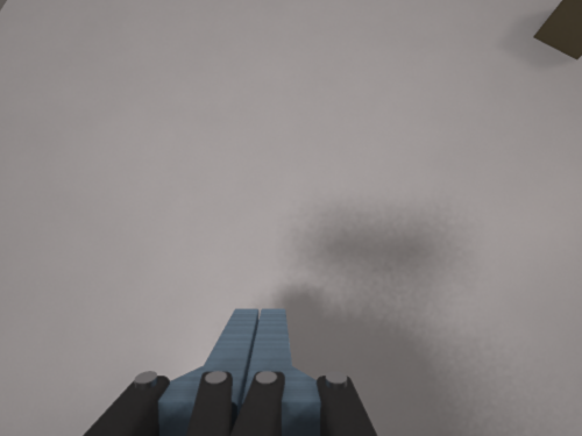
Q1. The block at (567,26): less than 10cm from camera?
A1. No.

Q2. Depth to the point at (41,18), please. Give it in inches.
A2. Its depth is about 10.2in.

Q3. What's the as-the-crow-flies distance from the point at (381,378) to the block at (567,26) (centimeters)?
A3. My estimate is 24.7cm.

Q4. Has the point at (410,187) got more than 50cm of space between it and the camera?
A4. No.

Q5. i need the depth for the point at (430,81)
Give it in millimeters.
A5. Depth: 226mm.

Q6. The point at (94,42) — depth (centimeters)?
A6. Its depth is about 24.8cm.

